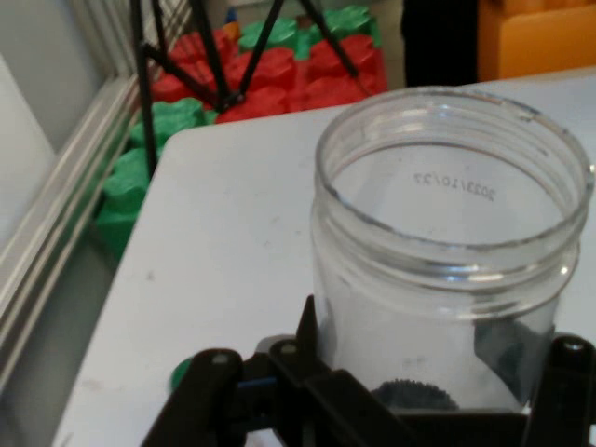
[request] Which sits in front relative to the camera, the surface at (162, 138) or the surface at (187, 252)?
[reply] The surface at (187, 252).
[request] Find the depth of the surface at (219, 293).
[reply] 0.542m.
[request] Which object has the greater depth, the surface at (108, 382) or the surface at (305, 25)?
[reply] The surface at (305, 25).
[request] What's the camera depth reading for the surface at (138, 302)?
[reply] 0.553m.
